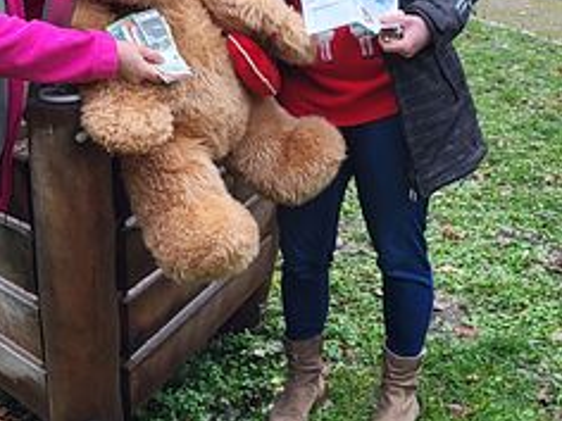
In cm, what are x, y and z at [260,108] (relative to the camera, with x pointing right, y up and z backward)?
(-5, 25, -259)

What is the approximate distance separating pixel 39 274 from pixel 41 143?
0.35 meters

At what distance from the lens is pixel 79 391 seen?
8.69 ft

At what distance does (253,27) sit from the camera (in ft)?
7.99

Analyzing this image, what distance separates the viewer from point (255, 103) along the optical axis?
8.49ft

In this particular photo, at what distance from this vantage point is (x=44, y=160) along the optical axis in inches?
92.2

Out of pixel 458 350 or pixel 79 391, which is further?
pixel 458 350

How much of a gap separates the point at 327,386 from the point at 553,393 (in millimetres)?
712

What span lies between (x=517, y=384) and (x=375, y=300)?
0.78m

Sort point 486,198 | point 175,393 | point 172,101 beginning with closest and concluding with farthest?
1. point 172,101
2. point 175,393
3. point 486,198

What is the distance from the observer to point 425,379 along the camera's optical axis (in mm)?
3460

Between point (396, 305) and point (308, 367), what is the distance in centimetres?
39

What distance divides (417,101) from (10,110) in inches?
38.2

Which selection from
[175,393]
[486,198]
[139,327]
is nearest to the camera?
[139,327]

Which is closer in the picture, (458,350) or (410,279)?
(410,279)

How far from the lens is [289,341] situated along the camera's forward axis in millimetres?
3155

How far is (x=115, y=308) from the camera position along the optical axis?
102 inches

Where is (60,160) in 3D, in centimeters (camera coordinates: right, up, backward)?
(-48, 11, -234)

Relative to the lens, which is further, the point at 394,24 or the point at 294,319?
the point at 294,319

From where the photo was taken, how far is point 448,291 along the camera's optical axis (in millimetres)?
4115

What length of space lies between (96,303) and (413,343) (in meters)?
0.96

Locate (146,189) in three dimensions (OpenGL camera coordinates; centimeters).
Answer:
(-30, 5, -241)

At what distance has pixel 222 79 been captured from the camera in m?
2.45
